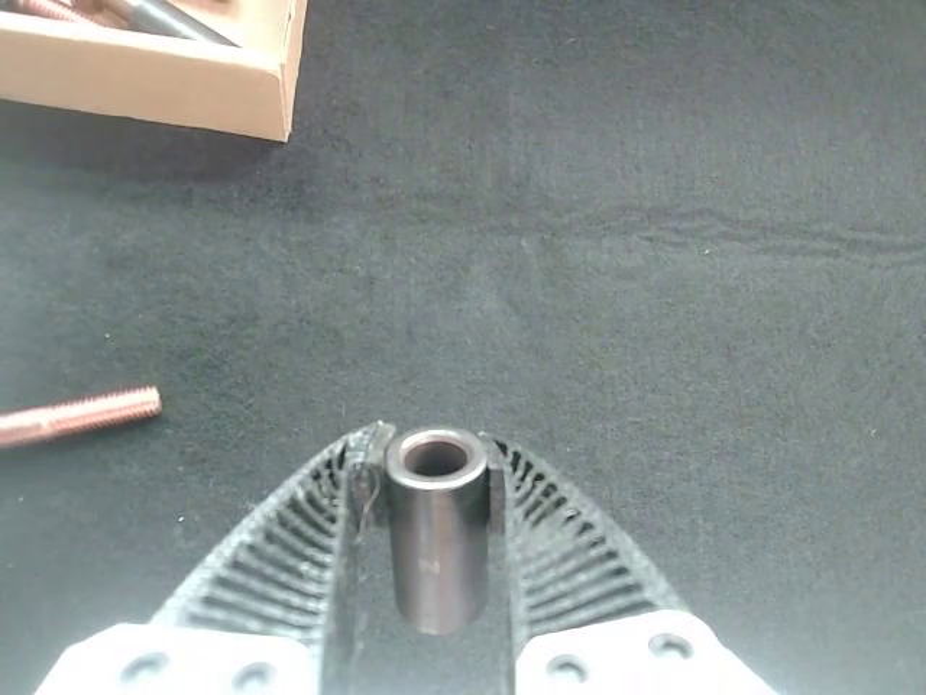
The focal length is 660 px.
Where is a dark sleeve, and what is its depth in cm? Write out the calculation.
Pixel: (433, 543)
Edge pixels: (436, 429), (436, 634)
Size in pixels = 634 − 429 = 205 px
Actual size ≈ 4.0 cm
Distance from the camera = focal length × actual size / size in pixels = 660 × 4.0 / 205 = 12.9 cm
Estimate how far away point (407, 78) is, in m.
0.26
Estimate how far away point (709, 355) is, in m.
0.26
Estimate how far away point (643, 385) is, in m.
0.25
